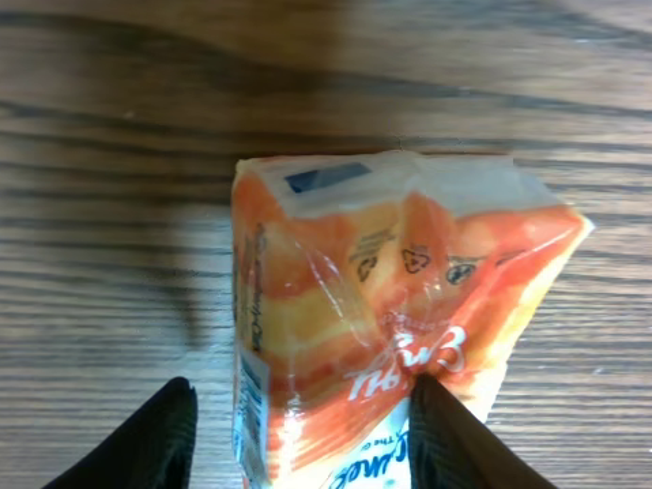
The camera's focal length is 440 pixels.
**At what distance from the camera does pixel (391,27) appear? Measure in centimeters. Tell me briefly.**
Close to 7.2 centimeters.

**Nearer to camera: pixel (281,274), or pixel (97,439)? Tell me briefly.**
It looks like pixel (281,274) is nearer.

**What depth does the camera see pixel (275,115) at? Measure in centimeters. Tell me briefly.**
I'd estimate 7.7 centimeters.

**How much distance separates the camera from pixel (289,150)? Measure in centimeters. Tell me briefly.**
It's about 8.0 centimeters away.

